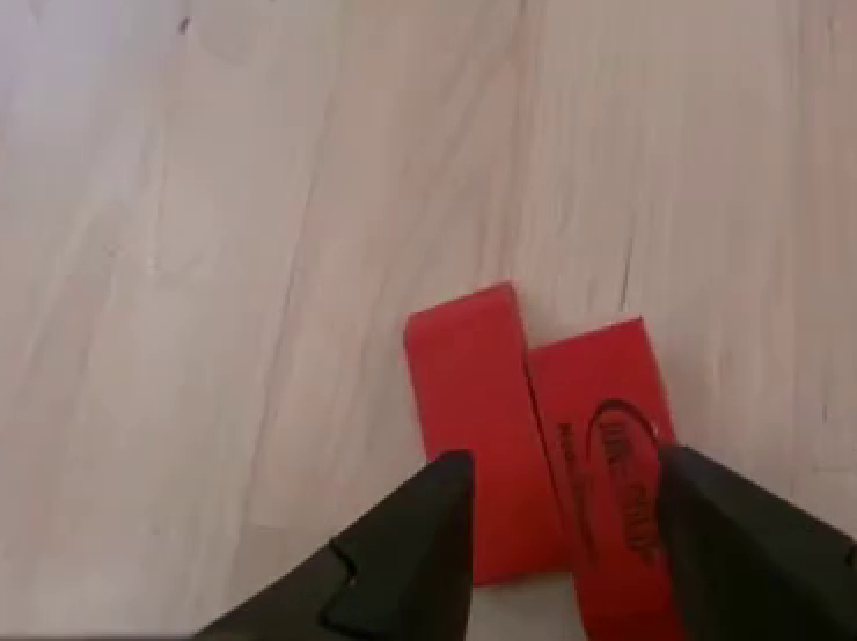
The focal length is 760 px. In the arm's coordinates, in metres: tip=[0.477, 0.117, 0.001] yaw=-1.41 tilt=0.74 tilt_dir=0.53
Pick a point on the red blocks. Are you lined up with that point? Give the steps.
Red blocks: pixel (557, 487)
Going straight down, the gripper lands at: (586, 485)
Gap right in the picture ≈ -0.005 m
Gap up in the picture ≈ 0.000 m
Picture right, in the arm's axes = (cos(yaw), sin(yaw)) = (cos(-1.41), sin(-1.41)) = (0.160, -0.987)
Picture up, in the arm's axes = (-sin(yaw), cos(yaw)) = (0.987, 0.160)
Move = gap right × picture right + gap up × picture up = -0.005 × (0.160, -0.987) + 0.000 × (0.987, 0.160) = (-0.001, 0.005) m
Target = tip + move = (0.477, 0.117) + (-0.001, 0.005) = (0.476, 0.122) m
Length of the move = √((-0.001)² + 0.005²) = 0.005 m
Lined up (within 0.02 m)? 0.005 < 0.02, so yes
